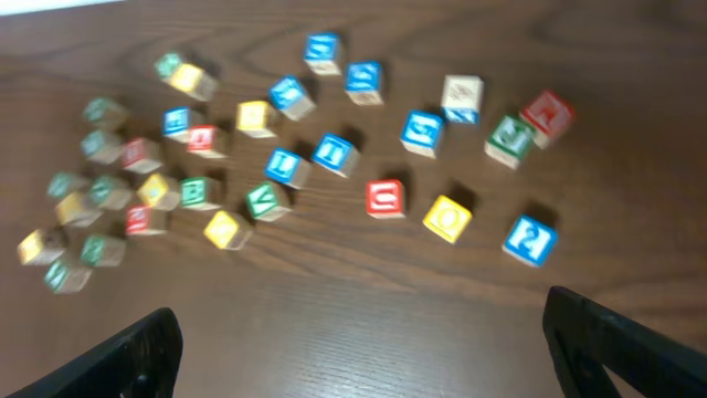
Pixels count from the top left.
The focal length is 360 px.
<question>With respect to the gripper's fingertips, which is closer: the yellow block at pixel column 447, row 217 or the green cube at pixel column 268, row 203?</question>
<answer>the yellow block</answer>
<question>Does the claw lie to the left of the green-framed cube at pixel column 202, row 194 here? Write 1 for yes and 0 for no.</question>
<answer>0</answer>
